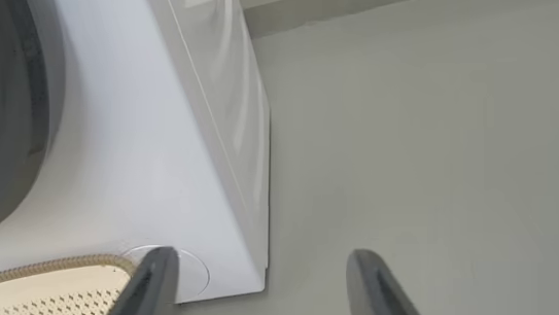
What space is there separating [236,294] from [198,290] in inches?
1.90

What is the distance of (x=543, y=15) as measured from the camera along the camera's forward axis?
2.940 feet

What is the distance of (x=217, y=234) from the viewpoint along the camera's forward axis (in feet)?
1.682

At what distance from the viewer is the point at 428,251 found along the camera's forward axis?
1.893 feet

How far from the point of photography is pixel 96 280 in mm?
530

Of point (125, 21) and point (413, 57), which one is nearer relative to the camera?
point (125, 21)

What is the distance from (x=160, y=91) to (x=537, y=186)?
1.502ft

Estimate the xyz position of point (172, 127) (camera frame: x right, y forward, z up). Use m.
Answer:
(-0.093, 0.430, 0.026)

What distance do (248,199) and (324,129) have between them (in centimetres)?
26.9

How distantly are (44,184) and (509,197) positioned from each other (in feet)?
1.693

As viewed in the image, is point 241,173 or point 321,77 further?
point 321,77

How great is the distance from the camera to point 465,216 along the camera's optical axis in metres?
0.603

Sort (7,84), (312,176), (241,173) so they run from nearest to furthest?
(7,84) → (241,173) → (312,176)

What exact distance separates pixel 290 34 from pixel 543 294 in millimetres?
718

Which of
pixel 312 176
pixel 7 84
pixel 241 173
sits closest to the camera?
pixel 7 84

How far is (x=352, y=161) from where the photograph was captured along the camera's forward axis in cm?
72.6

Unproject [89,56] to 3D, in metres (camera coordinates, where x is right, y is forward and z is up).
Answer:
(-0.150, 0.389, 0.079)

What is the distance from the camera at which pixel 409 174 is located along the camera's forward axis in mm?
679

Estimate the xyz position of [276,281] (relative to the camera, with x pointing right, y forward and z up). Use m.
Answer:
(-0.005, 0.592, -0.147)

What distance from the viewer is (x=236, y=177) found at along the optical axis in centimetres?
52.4

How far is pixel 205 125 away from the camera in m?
0.451

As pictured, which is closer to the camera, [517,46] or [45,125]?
[45,125]

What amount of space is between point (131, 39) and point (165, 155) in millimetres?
112
